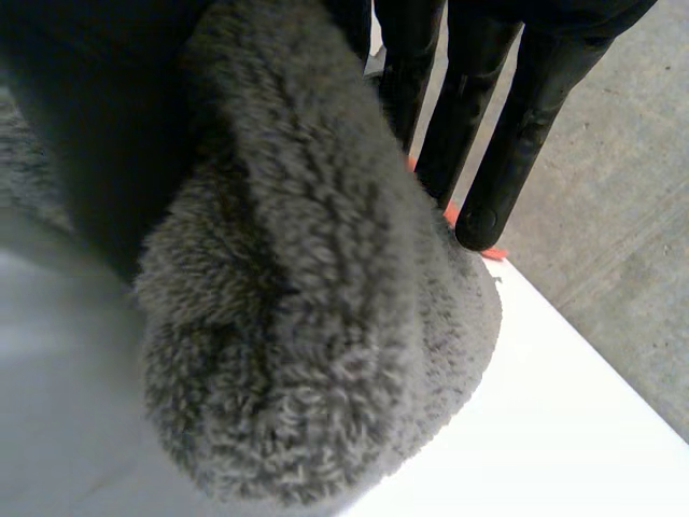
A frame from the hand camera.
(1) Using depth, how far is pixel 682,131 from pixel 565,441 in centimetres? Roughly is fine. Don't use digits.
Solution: forty-nine centimetres
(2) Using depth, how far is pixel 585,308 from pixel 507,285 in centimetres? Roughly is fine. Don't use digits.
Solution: seventeen centimetres
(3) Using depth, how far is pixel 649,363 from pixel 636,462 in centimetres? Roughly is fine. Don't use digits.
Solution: twenty-eight centimetres
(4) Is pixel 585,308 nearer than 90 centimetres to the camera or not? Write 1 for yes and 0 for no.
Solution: 1
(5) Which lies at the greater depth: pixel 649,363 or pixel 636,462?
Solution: pixel 649,363
